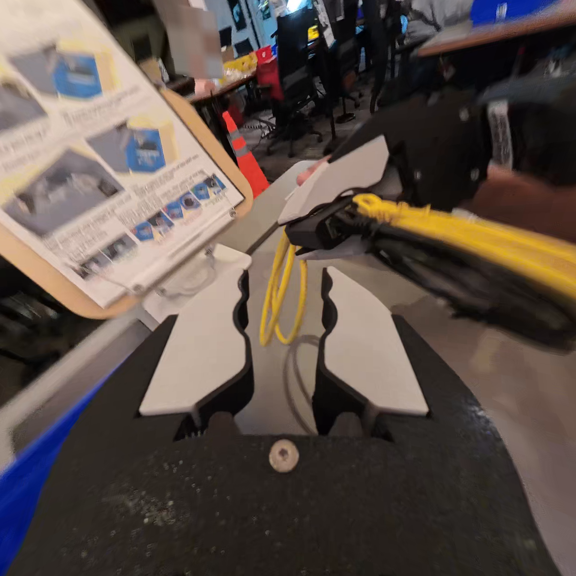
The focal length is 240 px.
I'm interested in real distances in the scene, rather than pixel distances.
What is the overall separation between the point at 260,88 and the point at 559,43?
6.777ft

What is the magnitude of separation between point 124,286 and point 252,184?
186.5 centimetres

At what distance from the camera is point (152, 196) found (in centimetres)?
37.4

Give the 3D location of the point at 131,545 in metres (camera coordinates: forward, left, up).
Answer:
(0.038, 0.025, -0.041)

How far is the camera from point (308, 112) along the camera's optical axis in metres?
3.441

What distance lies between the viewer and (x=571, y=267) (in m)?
0.085

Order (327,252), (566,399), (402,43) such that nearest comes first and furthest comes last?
1. (327,252)
2. (566,399)
3. (402,43)

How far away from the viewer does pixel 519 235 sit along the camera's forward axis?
0.317ft

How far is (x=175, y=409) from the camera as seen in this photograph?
6.1cm

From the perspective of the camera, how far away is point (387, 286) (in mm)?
389

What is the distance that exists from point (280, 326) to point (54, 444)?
0.301 meters

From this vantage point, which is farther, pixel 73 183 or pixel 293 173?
pixel 293 173

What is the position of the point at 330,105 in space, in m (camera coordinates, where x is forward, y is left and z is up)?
(3.283, -0.573, 2.484)

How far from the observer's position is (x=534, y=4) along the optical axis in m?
1.049

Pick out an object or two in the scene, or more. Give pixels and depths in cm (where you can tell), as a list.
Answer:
- grey table [528,414]: 24.2 cm
- instruction board [109,174]: 34.9 cm
- thin grey cable [287,374]
- orange cone [246,156]: 188.7 cm

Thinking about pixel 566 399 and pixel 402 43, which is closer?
pixel 566 399

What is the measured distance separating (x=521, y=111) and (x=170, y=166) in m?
0.420

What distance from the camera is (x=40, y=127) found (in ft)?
1.036
